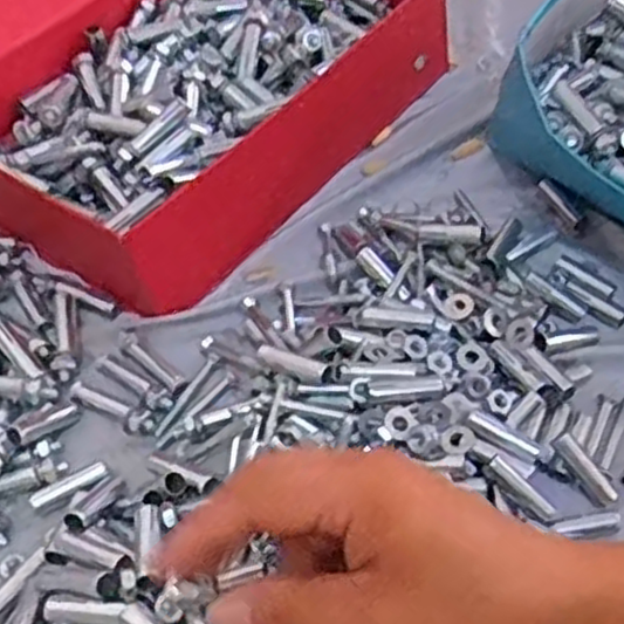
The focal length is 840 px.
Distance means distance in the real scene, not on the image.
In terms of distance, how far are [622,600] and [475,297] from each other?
0.215 m

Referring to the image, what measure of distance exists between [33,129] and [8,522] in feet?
0.800

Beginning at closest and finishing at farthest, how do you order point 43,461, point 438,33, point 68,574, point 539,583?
point 539,583 → point 68,574 → point 43,461 → point 438,33

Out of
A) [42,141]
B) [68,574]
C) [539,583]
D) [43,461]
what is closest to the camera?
[539,583]

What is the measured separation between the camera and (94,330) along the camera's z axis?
0.511 meters

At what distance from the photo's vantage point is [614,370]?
439 mm

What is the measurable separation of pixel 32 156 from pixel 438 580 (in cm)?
38.7

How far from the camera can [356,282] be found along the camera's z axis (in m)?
0.487

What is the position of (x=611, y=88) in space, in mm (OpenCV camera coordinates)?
(176, -130, 482)

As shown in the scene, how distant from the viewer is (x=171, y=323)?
0.505 meters

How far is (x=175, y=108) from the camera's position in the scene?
515 millimetres

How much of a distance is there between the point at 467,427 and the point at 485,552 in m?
0.133

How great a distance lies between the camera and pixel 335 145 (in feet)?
1.919

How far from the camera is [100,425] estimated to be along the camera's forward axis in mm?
467

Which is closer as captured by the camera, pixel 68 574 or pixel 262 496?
pixel 262 496

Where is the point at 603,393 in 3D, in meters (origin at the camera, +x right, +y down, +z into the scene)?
(0.159, 0.044, 0.436)

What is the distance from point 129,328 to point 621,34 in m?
0.350

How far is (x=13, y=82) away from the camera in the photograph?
574mm

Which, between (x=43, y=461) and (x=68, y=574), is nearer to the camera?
(x=68, y=574)

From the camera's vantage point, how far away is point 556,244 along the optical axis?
50.4 cm

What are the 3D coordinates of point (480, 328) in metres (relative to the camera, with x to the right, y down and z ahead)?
(0.093, 0.009, 0.449)

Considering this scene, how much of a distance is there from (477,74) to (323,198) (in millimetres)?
165
